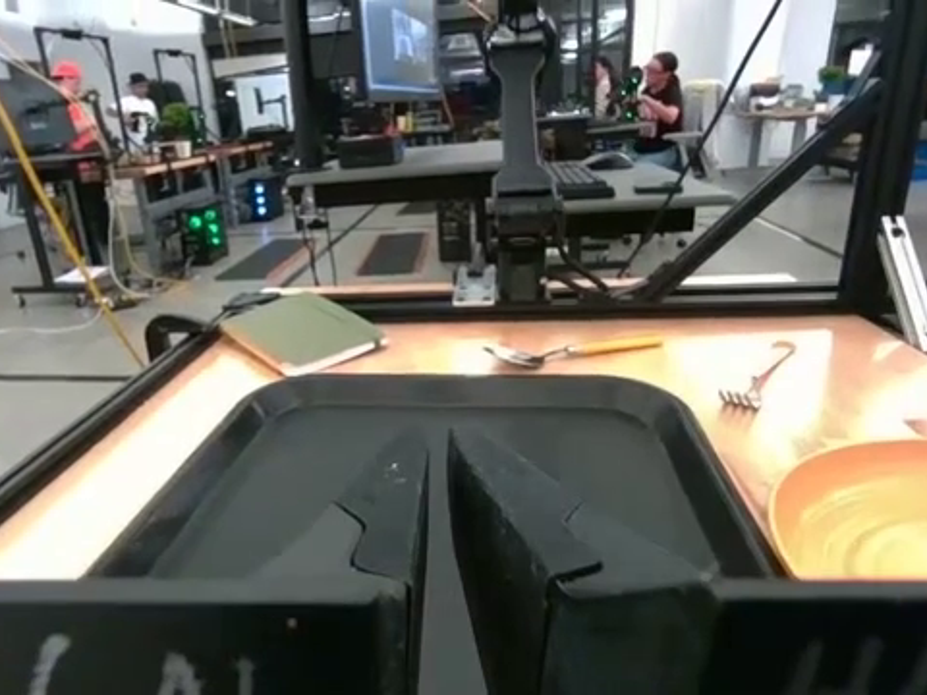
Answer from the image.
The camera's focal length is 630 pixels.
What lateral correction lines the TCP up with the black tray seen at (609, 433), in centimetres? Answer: Right 16.1 centimetres.
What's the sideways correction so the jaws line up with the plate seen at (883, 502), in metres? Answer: Right 0.287 metres.
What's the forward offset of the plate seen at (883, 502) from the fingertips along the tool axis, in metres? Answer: 0.218 metres.
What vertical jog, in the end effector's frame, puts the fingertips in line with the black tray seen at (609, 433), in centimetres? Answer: Down 16.1 centimetres.
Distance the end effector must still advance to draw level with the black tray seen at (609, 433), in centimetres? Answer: 32.4 centimetres.
